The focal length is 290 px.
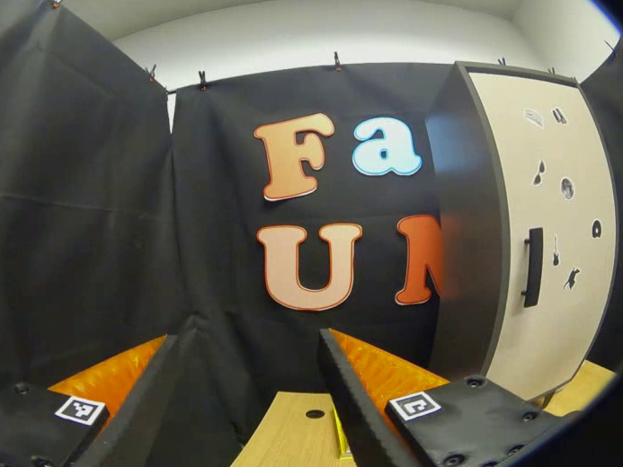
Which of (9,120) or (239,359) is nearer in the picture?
(9,120)

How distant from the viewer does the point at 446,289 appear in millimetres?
690

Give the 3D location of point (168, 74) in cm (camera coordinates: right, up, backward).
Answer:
(-63.8, 85.4, -103.4)

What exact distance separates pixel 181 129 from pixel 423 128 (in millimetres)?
901

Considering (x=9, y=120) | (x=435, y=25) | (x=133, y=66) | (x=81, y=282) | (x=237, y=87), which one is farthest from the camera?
(x=435, y=25)

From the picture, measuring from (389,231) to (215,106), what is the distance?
0.840 m

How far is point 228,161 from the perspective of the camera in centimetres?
93.7

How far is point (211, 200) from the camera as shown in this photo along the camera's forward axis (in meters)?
0.906

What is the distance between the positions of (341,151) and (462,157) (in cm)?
46.8

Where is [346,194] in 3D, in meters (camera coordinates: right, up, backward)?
(0.113, 0.136, -0.893)

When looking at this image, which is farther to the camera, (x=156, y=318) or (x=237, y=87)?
(x=237, y=87)

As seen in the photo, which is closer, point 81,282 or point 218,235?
point 81,282

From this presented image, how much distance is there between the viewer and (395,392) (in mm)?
92

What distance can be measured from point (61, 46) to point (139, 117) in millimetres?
393

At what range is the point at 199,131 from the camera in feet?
3.109

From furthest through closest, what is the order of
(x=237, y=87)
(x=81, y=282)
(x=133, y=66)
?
1. (x=237, y=87)
2. (x=133, y=66)
3. (x=81, y=282)

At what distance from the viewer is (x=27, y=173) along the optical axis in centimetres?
32.4

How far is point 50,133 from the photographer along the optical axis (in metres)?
0.373

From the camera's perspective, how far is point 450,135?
570 mm

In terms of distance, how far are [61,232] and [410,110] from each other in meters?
1.133

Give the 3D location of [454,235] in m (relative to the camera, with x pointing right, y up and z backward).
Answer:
(0.350, -0.014, -0.638)

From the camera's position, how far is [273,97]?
975 millimetres

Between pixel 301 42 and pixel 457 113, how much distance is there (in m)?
1.266
